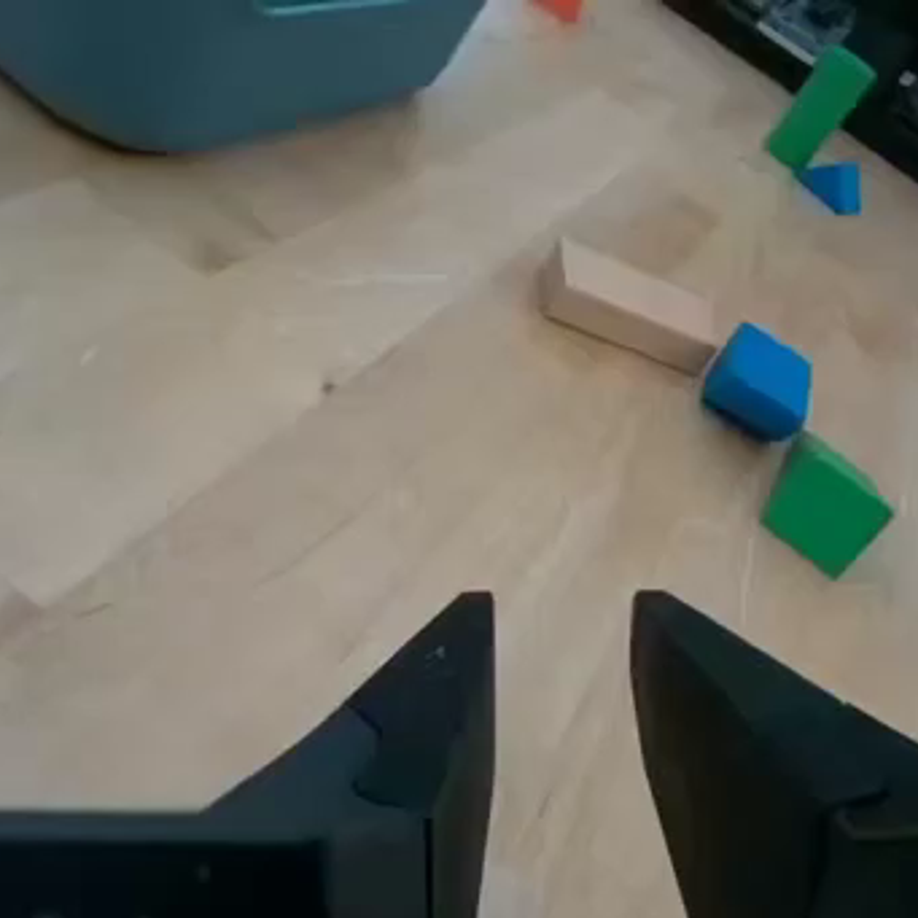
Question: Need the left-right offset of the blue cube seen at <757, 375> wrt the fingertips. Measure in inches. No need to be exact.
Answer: Maybe 3 in right.

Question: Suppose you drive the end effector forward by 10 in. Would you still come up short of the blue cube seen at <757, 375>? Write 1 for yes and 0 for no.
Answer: 0

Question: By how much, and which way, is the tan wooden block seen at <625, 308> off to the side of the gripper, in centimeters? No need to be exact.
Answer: Roughly 4 cm right for the tan wooden block seen at <625, 308>.

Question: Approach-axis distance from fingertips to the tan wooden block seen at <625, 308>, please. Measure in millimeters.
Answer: About 195 mm along the axis.

